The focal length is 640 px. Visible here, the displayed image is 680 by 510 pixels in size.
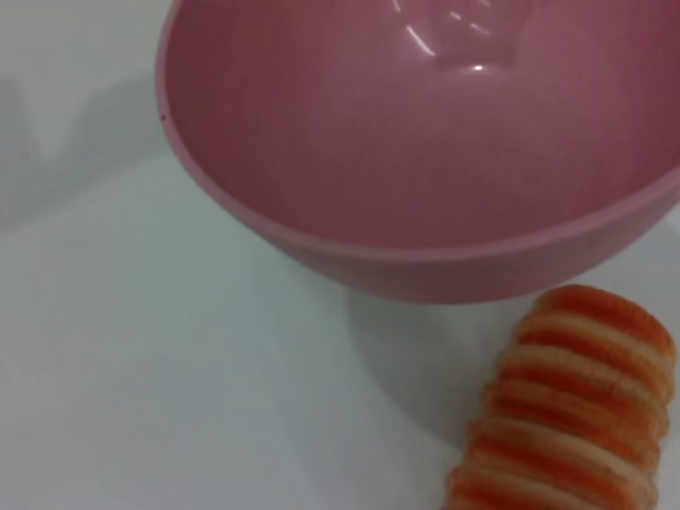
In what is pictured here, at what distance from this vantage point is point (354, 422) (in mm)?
253

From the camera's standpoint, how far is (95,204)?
31.7 cm

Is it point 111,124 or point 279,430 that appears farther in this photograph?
point 111,124

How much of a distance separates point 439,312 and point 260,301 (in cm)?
7.9

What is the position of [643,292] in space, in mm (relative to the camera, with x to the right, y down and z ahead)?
(130, 16, 285)

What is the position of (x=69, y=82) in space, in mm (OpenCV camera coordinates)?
(-158, -99, 369)

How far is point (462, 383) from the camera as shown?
0.262 meters

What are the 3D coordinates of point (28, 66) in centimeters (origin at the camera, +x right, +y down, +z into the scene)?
(-18.5, -11.1, 37.8)

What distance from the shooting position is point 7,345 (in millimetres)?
273

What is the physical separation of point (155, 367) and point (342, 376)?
7.7 cm

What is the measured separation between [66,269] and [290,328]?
0.108 meters

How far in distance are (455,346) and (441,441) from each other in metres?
0.042

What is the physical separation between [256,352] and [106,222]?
104mm

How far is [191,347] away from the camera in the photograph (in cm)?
27.2

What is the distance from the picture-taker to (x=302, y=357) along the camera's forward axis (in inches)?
10.60

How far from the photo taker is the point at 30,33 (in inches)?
15.59

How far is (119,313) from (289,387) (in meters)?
0.083

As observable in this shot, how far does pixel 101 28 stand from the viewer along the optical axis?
399mm

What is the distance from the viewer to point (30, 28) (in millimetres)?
399

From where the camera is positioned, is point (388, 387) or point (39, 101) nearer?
point (388, 387)
